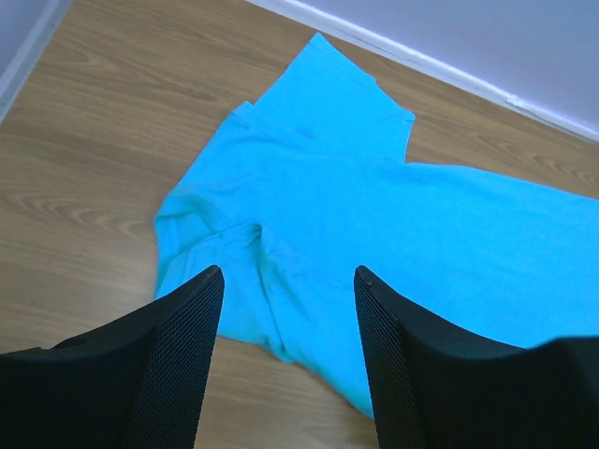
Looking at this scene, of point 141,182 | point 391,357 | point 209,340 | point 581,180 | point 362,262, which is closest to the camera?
point 391,357

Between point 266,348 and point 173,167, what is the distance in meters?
0.20

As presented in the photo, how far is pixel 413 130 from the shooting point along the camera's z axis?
0.46m

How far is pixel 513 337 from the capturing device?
42.3cm

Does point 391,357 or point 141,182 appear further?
point 141,182

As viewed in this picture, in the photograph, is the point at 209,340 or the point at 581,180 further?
the point at 581,180

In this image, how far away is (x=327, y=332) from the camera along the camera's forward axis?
0.35m

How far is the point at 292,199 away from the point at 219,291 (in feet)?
0.85

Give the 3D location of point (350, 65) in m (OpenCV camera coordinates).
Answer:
(0.061, -0.206, 0.460)

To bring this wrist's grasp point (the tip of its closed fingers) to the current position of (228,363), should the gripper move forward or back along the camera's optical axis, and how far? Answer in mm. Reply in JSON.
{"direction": "forward", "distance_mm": 191}

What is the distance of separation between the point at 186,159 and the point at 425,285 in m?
0.29

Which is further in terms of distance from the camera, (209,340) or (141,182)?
(141,182)

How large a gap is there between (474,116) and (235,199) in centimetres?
35.0

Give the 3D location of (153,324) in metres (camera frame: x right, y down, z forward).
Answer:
(-0.035, 0.023, 0.087)

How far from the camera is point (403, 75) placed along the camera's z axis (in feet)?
1.59

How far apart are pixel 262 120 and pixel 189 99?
3.23 inches

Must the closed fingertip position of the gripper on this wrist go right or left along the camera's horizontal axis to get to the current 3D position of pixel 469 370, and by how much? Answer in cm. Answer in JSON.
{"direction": "right", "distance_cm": 2.8}

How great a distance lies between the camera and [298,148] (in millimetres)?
412

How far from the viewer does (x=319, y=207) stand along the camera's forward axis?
15.83 inches

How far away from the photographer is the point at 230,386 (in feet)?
1.10

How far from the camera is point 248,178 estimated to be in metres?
0.39

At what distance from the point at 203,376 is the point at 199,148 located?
12.13 inches

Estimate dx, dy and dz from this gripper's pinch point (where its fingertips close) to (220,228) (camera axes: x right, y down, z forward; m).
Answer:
(-0.075, -0.019, 0.219)

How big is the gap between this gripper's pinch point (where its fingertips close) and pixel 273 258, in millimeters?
201

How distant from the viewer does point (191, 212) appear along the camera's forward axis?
0.37m

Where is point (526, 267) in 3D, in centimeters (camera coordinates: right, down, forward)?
(28.0, 4.8, 45.3)

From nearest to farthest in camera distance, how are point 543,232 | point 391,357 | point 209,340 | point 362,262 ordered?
point 391,357 < point 209,340 < point 362,262 < point 543,232
